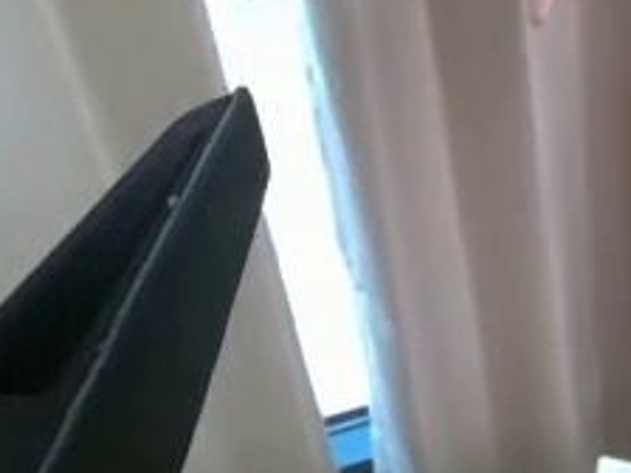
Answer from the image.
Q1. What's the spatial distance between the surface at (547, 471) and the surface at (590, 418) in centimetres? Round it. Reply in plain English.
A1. roughly 9 cm

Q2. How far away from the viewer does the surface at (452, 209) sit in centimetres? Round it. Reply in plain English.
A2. The camera is 94 cm from the surface at (452, 209).

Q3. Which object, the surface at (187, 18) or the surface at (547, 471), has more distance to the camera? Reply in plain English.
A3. I think the surface at (547, 471).

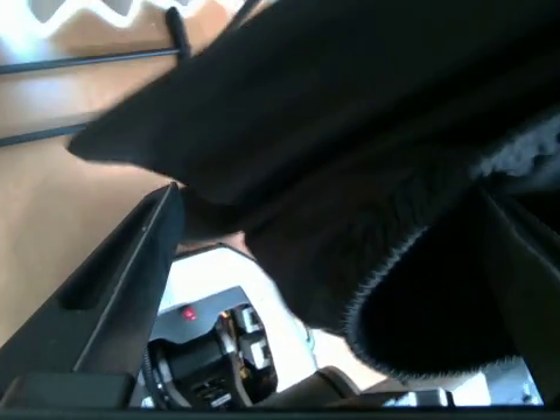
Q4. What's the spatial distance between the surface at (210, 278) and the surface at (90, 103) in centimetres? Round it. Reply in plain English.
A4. roughly 56 cm

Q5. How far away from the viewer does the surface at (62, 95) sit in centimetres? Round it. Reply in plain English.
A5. The camera is 98 cm from the surface at (62, 95).

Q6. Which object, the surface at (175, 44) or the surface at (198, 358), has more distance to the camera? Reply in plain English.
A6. I think the surface at (175, 44).

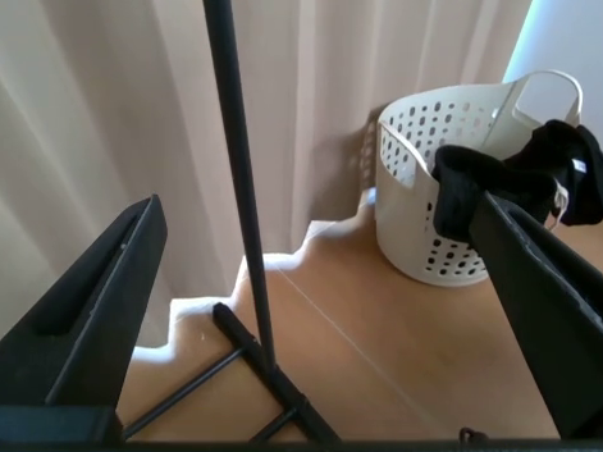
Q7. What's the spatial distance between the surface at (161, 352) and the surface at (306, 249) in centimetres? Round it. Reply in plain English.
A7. roughly 42 cm

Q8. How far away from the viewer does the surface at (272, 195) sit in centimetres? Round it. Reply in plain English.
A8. The camera is 88 cm from the surface at (272, 195).

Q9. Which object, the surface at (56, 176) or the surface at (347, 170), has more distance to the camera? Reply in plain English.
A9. I think the surface at (347, 170).

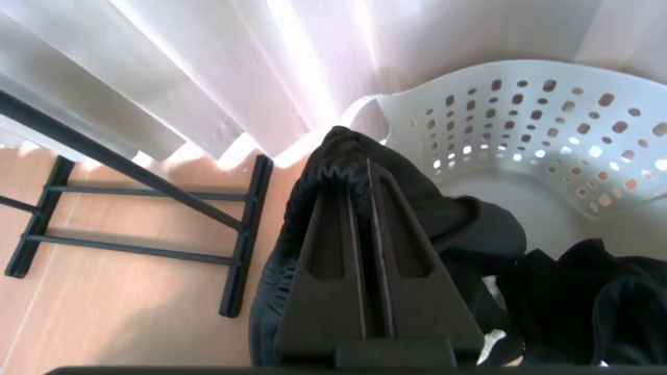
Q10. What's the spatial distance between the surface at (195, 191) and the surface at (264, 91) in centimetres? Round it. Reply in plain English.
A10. roughly 41 cm

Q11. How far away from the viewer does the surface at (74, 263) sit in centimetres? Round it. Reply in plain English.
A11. The camera is 97 cm from the surface at (74, 263).

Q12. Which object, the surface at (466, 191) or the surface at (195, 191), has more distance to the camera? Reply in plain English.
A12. I think the surface at (195, 191).

